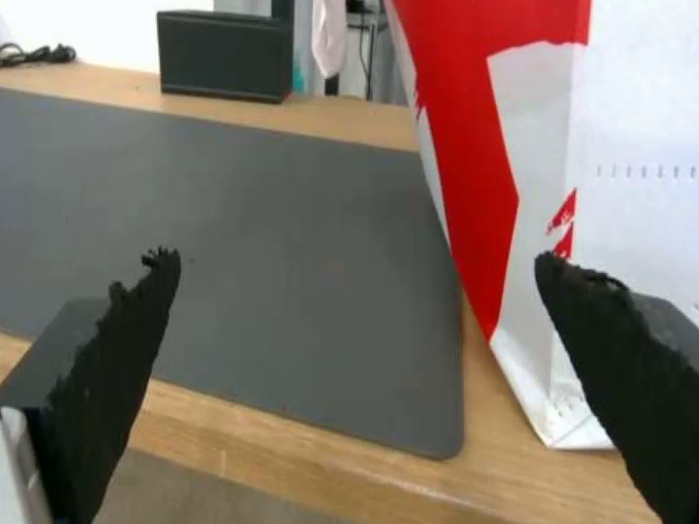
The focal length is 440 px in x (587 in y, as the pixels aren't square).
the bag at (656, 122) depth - 18.0 centimetres
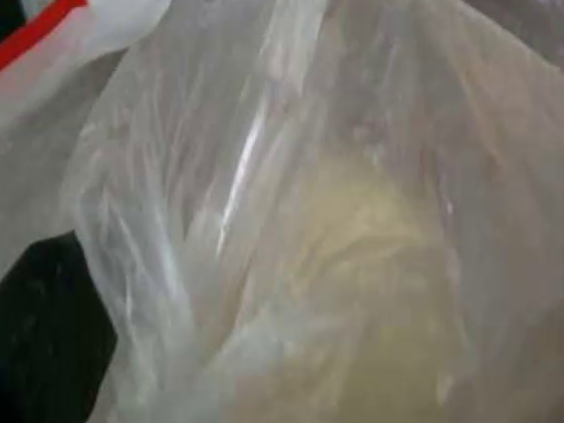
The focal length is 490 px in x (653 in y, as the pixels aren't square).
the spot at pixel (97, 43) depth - 26.4 centimetres
